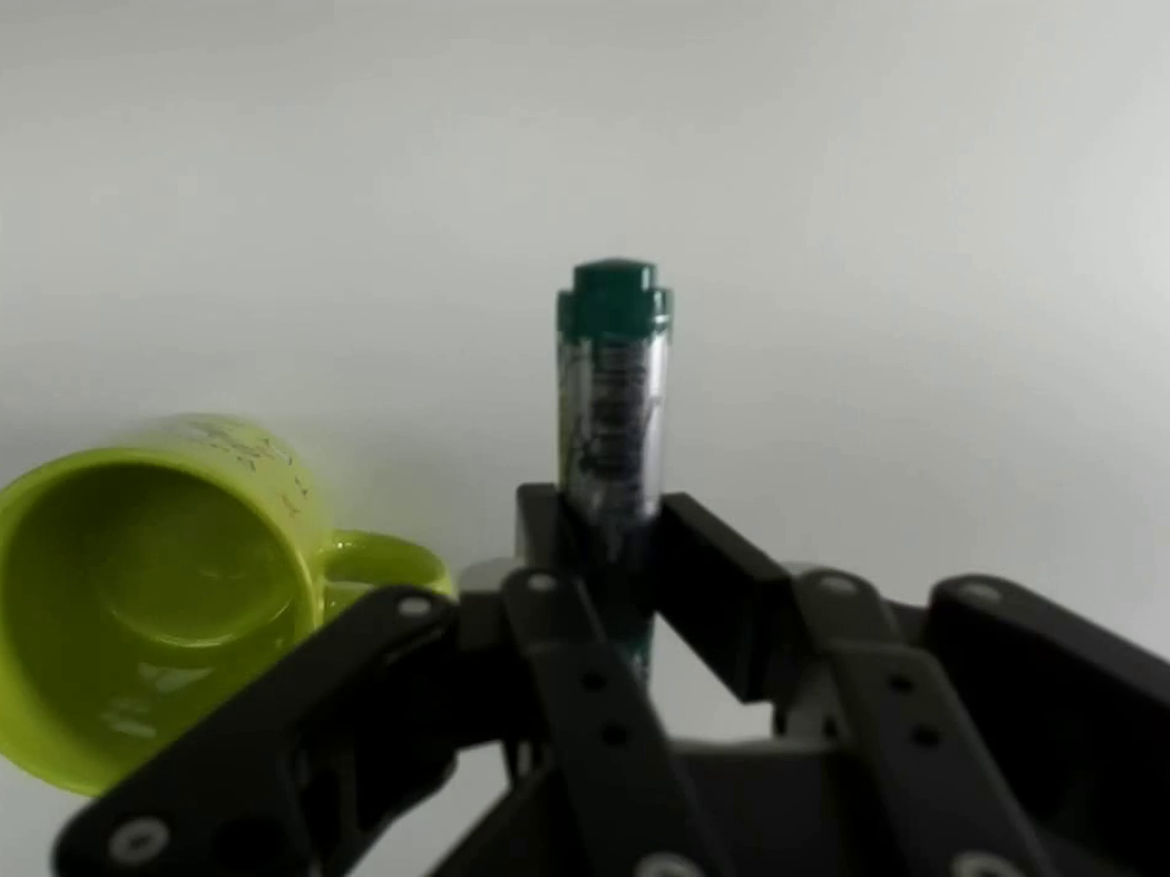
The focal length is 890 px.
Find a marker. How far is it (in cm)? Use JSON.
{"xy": [616, 308], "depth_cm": 14.4}
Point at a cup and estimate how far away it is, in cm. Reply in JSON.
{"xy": [150, 564], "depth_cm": 29.4}
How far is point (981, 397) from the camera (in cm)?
32.7
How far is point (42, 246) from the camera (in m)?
0.285
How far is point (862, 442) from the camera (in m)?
0.325
